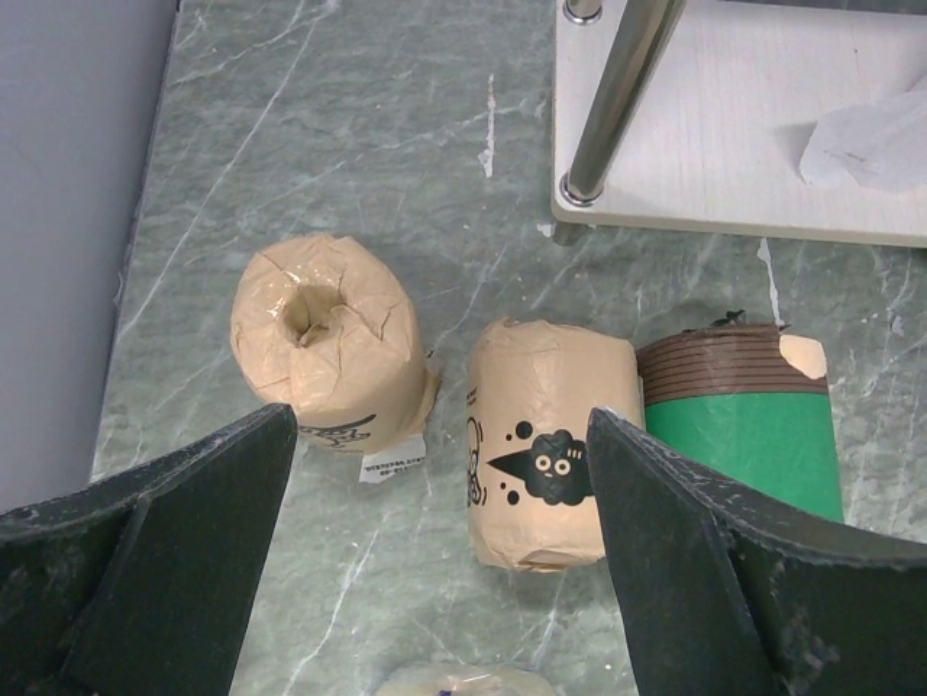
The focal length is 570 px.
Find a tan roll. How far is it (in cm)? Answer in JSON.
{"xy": [539, 373], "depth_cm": 31.8}
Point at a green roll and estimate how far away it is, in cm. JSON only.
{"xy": [735, 395], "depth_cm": 31.5}
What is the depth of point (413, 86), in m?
0.490
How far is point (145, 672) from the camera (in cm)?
8.6
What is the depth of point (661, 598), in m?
0.100
